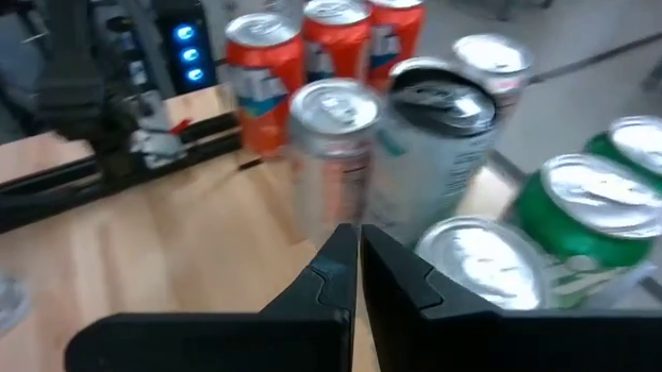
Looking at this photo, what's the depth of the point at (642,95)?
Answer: 213.8 centimetres
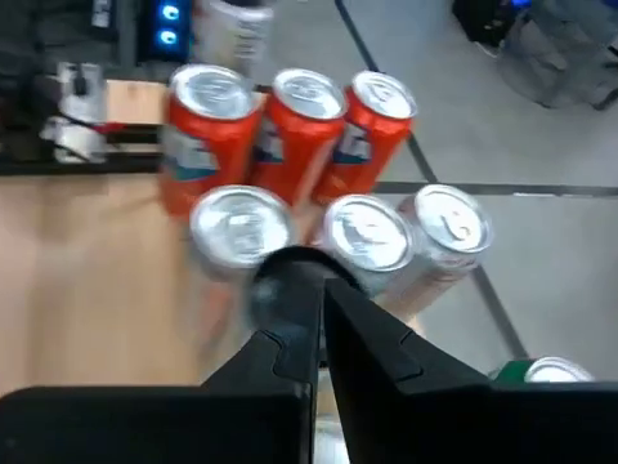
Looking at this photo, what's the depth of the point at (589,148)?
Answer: 270.9 centimetres
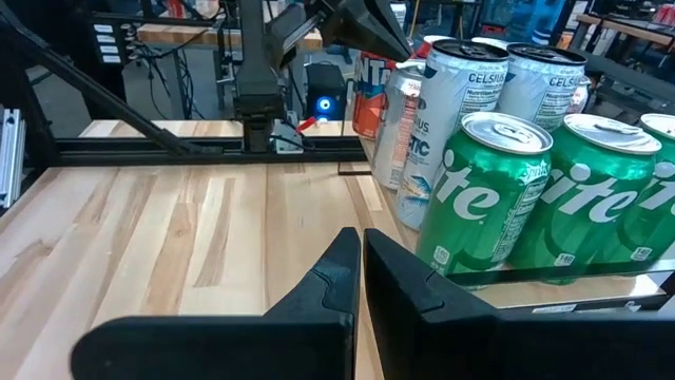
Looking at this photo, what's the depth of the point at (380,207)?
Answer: 57.2 centimetres
